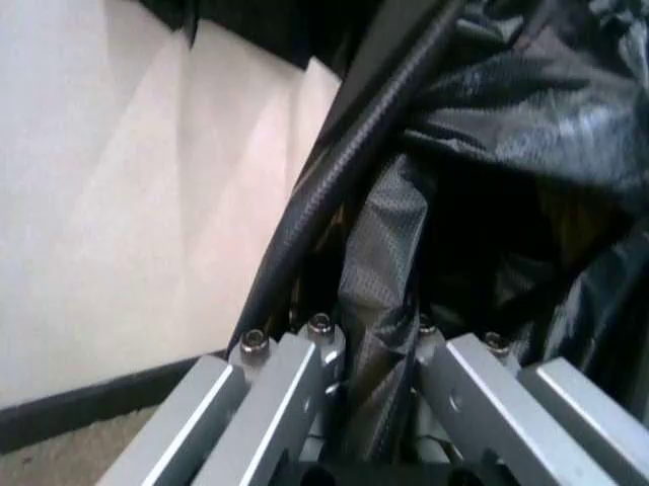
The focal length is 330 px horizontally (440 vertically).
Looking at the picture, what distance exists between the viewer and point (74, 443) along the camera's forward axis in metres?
0.421

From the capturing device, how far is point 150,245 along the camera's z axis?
1.268 feet

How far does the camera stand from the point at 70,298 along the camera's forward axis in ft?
1.189

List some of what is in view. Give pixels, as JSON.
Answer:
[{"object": "garbage bag", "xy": [380, 294]}]

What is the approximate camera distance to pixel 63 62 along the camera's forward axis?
0.285 m

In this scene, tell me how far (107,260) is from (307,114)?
0.271 meters

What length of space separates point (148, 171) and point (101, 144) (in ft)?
0.151

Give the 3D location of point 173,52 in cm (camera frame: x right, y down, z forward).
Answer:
(-14.8, -14.4, 32.6)

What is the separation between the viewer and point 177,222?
393mm

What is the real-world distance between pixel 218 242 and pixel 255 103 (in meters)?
0.143

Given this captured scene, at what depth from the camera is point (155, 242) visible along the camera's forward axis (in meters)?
0.388

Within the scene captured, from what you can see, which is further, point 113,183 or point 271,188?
point 271,188

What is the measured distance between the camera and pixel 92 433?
0.435 metres

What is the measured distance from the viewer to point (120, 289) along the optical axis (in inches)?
15.26

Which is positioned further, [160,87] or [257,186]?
[257,186]

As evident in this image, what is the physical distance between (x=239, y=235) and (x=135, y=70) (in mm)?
188

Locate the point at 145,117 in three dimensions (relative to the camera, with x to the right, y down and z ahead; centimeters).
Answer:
(-18.0, -9.7, 33.4)
